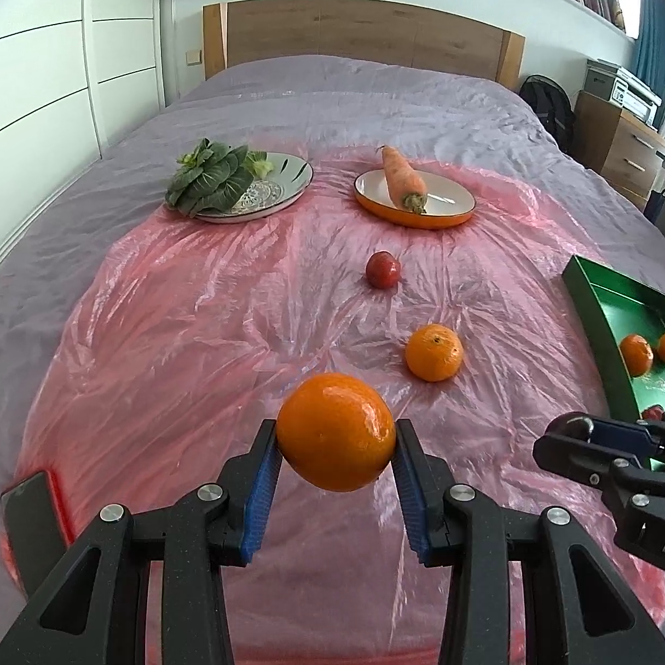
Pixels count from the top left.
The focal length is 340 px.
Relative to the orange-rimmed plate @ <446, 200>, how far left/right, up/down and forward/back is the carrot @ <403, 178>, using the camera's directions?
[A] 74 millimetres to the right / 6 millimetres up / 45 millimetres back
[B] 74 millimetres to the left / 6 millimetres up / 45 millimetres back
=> B
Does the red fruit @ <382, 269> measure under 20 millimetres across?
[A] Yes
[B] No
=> B
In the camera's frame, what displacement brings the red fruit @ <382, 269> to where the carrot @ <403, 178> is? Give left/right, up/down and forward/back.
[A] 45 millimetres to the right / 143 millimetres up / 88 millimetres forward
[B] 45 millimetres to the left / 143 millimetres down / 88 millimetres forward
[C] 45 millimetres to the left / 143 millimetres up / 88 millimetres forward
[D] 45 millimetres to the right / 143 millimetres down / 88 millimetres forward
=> A
